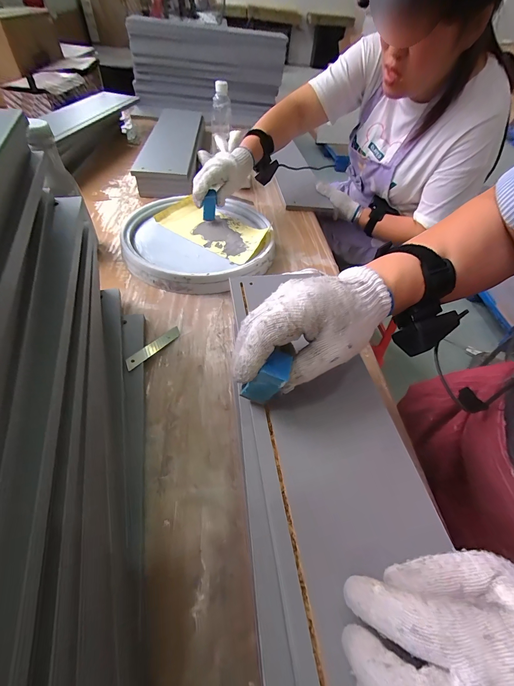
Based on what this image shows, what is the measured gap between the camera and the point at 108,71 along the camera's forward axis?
198.5 cm

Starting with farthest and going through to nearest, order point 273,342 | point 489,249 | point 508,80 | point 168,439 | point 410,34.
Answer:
1. point 508,80
2. point 410,34
3. point 168,439
4. point 489,249
5. point 273,342

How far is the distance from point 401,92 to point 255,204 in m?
0.37

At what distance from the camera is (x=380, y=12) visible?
44.6 centimetres

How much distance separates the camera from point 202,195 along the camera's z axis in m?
0.56

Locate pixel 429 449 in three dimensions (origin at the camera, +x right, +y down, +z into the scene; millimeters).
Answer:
(302, 185, 500)

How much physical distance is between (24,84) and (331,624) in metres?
1.45

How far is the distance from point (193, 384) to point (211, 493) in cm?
13.7

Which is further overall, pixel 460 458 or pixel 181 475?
pixel 460 458

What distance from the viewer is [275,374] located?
22.2 centimetres

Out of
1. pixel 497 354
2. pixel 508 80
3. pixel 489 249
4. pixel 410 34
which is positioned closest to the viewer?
pixel 489 249

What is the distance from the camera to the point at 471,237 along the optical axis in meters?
0.27

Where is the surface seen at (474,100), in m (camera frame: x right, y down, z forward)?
(0.431, -0.481, 0.568)

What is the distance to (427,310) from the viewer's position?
0.906 ft

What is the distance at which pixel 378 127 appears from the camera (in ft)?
2.30

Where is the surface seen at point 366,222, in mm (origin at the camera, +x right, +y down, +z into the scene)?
(300, -329, 783)

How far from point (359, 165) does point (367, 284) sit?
2.283ft

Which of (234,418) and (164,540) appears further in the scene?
(234,418)

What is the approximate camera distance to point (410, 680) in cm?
13.5

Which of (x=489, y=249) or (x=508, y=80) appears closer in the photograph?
(x=489, y=249)

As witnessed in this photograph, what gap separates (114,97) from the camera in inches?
47.13

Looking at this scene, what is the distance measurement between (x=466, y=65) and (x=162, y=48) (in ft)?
3.98

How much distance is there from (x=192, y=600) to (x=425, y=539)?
20.2 cm
